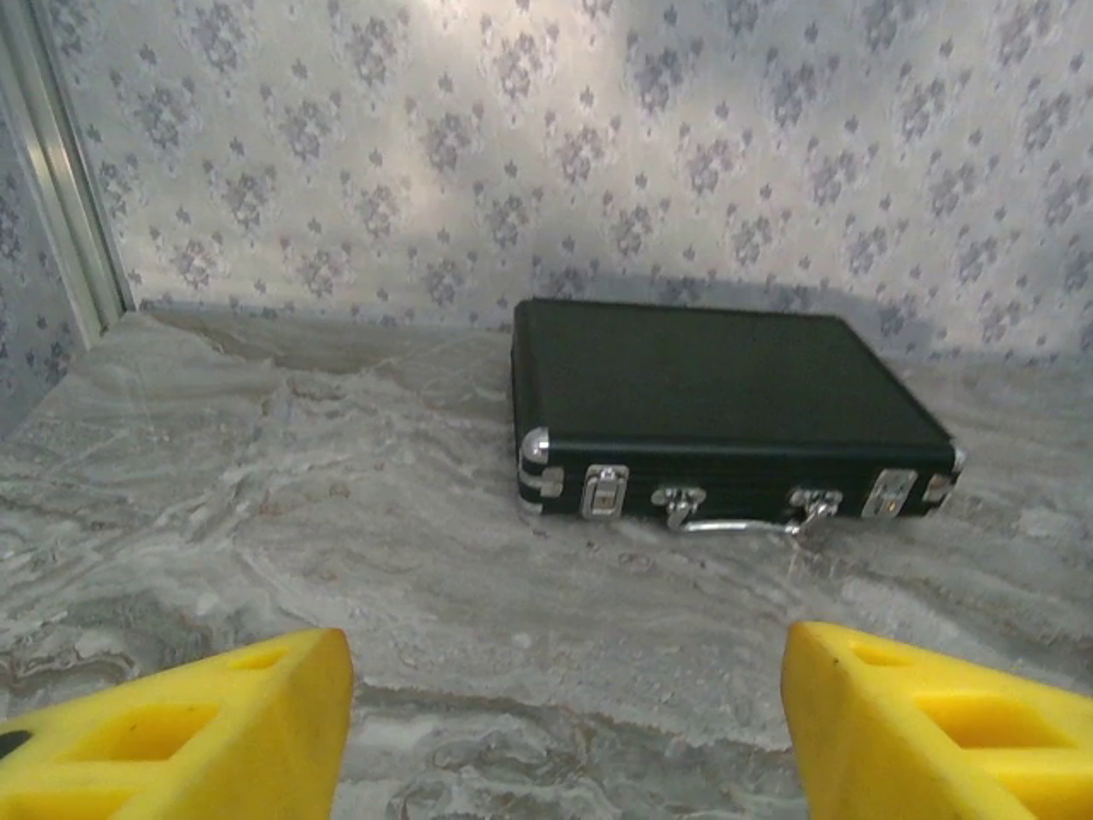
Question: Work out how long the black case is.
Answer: 299 millimetres

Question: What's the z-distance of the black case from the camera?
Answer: 462 millimetres

